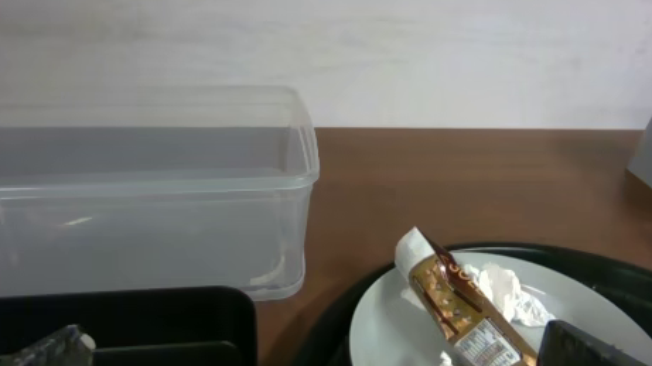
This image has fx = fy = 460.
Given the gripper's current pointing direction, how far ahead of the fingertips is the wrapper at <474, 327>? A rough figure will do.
14 centimeters.
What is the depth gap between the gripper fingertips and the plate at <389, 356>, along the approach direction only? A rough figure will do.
14 centimeters.
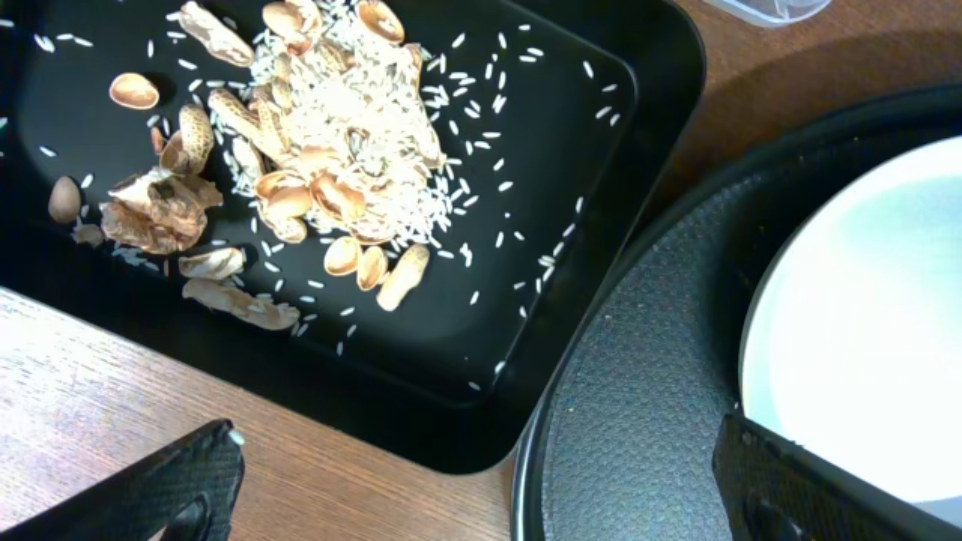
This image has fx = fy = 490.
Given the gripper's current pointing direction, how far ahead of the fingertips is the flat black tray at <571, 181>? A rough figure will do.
13 centimeters.
